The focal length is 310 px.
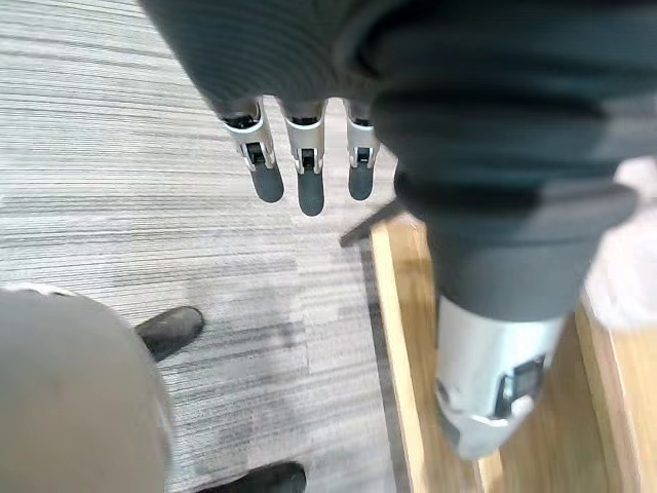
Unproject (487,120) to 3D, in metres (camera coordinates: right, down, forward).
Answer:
(0.023, -0.021, 0.048)

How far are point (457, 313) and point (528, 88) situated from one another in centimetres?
4.5

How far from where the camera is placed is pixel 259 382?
0.518 m

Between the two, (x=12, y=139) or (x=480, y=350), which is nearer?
(x=480, y=350)

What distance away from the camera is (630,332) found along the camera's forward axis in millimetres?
222

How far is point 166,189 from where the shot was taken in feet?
1.715

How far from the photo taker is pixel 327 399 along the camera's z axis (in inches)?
21.79

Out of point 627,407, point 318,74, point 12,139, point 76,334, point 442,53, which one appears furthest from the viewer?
point 12,139

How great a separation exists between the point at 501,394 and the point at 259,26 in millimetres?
93

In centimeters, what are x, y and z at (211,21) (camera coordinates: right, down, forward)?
(-2.4, -4.4, 5.8)

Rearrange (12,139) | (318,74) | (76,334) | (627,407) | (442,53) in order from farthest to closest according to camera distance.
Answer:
(12,139) → (627,407) → (76,334) → (318,74) → (442,53)

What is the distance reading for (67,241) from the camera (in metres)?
0.462

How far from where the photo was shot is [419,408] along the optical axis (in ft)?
1.648

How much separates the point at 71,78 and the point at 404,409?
2.531ft

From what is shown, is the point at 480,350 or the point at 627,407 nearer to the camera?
the point at 480,350

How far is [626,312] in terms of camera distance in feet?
0.691

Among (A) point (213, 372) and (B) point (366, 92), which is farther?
(A) point (213, 372)

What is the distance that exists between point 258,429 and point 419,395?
0.886 ft

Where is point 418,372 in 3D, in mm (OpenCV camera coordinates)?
(135, 193, 511)

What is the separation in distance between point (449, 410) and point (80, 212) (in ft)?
1.934

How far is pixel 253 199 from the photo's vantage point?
1.874ft

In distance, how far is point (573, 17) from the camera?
3.8 cm

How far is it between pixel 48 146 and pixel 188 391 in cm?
43.9
